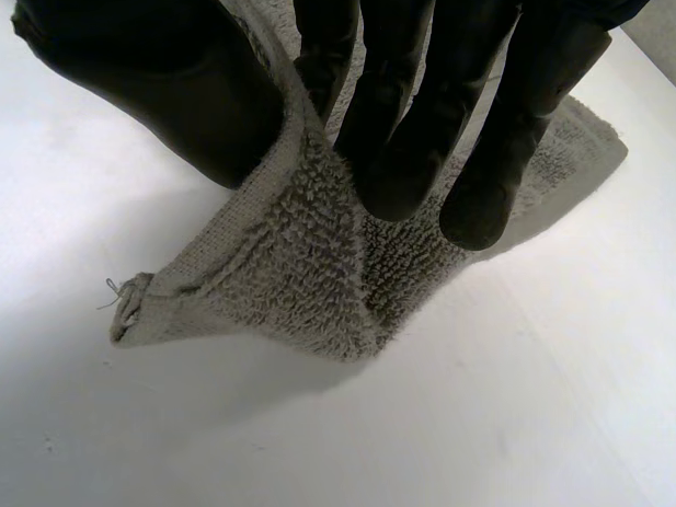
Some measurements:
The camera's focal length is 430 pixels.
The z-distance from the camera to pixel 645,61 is 57.1 cm.
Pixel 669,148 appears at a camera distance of 47.7 cm.
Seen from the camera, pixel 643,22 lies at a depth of 57.7 cm.
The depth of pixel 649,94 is 52.6 cm.
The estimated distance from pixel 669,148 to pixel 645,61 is 17.3 cm.
